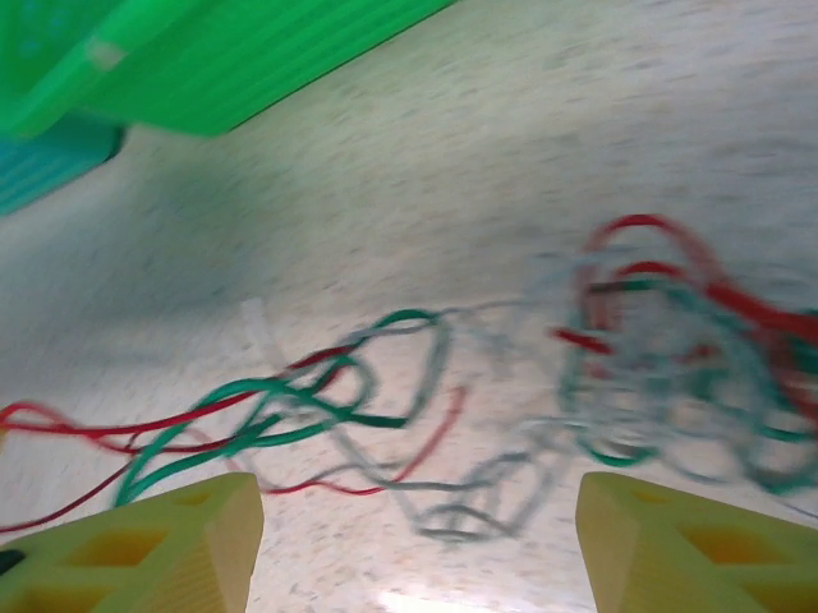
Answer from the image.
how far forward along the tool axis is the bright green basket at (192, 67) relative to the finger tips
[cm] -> 15.6
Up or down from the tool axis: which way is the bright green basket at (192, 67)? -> up
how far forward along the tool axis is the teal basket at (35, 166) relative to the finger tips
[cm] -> 25.5
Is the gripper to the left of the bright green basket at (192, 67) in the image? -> no
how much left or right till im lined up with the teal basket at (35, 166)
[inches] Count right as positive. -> -9.5
